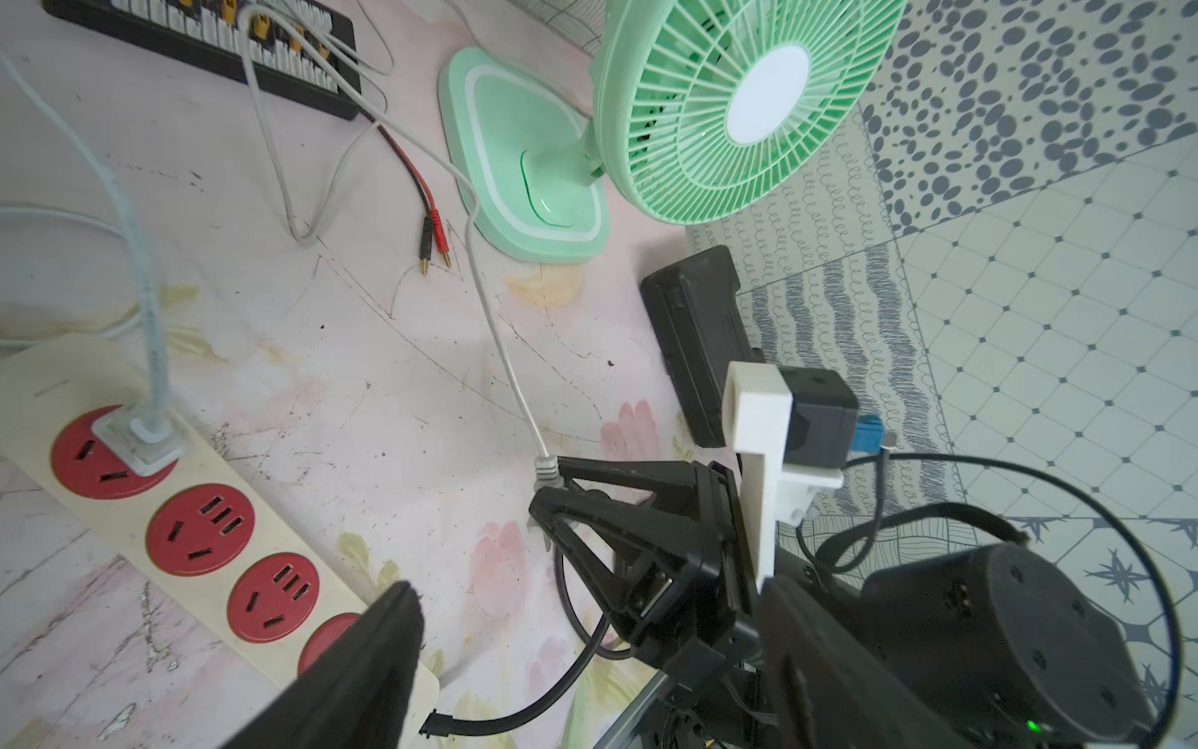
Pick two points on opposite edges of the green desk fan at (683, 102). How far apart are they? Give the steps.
Real span ≈ 32.8 cm
Endpoints: (464, 172), (891, 37)
Apparent span = √((891 − 464)² + (172 − 37)²) = 448 px
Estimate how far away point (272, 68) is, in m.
0.266
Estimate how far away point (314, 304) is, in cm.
27.2
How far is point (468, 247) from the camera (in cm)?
36.7
